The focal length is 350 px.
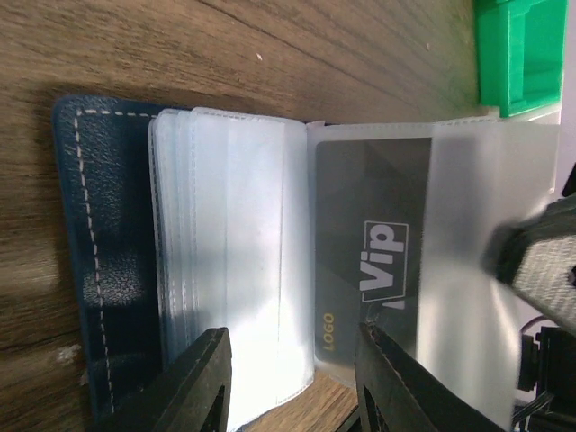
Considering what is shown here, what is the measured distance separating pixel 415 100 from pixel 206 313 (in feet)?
0.723

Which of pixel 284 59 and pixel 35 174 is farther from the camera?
pixel 284 59

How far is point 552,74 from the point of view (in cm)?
46.6

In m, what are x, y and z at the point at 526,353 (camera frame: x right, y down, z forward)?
(0.256, 0.147, 0.381)

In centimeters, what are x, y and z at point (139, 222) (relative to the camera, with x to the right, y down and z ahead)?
(-3.6, 0.1, 8.4)

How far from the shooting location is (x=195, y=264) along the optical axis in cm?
8.9

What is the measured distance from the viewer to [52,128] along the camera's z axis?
0.229 feet

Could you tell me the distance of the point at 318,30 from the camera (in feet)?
0.486

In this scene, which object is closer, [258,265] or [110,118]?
[110,118]

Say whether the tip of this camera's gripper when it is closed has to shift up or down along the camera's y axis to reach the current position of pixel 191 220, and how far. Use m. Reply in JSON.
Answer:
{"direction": "up", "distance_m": 0.034}

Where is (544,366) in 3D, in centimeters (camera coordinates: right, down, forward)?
(26.7, 15.6, 36.8)

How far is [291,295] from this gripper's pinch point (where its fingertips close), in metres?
0.026

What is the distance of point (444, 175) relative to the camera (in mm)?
95

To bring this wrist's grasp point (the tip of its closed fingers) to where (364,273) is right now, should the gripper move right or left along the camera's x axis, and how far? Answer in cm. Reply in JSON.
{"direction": "right", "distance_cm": 2.3}

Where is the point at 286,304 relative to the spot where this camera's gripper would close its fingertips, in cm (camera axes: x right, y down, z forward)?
(-0.2, -0.6, 2.3)

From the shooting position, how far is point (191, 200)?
8.6 centimetres

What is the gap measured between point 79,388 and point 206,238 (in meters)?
0.044

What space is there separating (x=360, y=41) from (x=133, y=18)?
0.126m

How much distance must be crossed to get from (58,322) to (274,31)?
0.112m

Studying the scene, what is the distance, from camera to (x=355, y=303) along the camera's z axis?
0.119m

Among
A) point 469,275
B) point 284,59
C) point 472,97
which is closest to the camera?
point 469,275

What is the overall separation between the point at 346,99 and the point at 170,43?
97mm

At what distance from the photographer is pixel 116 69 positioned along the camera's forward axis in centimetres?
8.2

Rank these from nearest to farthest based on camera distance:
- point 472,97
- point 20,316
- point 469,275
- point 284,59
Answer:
point 20,316 → point 469,275 → point 284,59 → point 472,97

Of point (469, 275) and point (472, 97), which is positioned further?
point (472, 97)

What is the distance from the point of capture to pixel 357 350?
0.095 metres

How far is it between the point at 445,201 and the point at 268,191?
0.050 meters
